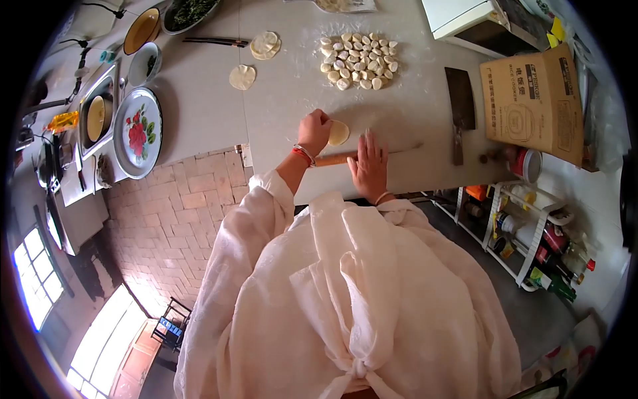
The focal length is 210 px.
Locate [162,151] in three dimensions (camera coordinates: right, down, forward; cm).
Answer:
(-51.8, -15.6, 48.5)

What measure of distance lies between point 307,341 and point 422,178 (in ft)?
1.733

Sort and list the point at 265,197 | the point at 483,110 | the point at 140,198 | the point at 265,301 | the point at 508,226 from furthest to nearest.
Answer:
the point at 140,198
the point at 508,226
the point at 483,110
the point at 265,197
the point at 265,301

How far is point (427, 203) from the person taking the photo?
1156mm

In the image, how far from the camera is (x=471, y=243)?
2.309ft

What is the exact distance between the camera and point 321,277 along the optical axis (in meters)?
0.189

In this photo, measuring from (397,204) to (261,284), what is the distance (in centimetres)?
34.8

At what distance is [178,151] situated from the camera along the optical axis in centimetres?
49.8

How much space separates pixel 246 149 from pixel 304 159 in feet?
0.779

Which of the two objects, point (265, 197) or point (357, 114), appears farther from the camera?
point (357, 114)

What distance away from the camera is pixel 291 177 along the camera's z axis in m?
0.379

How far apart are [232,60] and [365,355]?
2.109 feet

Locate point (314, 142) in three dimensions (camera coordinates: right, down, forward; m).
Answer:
(-0.021, -0.118, 0.408)

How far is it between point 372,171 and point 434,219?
82.8 centimetres

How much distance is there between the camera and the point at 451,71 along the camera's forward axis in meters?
0.428

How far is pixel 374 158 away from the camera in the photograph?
48.2cm

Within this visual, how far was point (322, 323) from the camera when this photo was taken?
154 mm

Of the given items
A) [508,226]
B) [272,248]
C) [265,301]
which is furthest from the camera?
[508,226]

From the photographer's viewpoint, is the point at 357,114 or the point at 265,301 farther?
the point at 357,114

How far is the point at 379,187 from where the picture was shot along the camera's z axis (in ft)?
1.589

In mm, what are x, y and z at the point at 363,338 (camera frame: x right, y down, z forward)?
(29, 104, 127)

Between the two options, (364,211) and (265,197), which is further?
(265,197)

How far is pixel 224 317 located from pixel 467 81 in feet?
2.572
